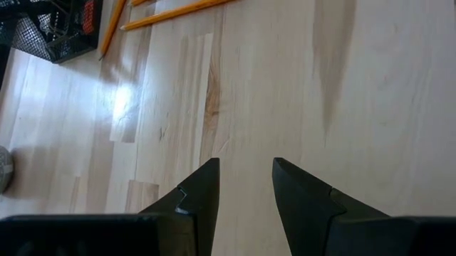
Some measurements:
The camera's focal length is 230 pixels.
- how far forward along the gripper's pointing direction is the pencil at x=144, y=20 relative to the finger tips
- 0.198 m.
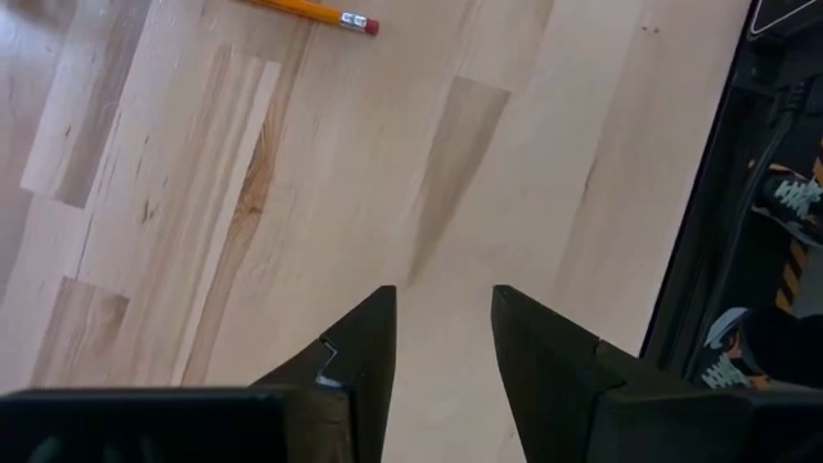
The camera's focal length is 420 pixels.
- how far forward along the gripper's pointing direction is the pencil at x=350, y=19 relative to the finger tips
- 0.149 m.
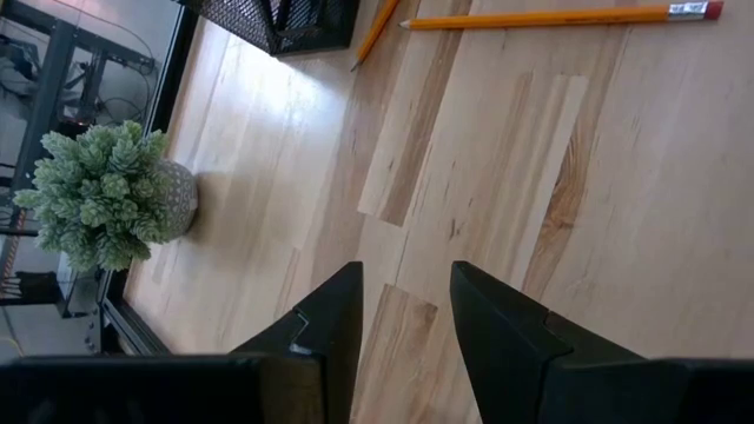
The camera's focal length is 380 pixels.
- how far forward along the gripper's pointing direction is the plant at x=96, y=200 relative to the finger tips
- 0.221 m.
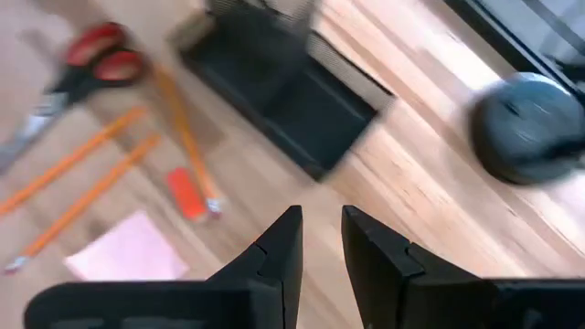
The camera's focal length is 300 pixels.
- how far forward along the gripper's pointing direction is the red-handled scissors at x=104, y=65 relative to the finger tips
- 0.225 m.
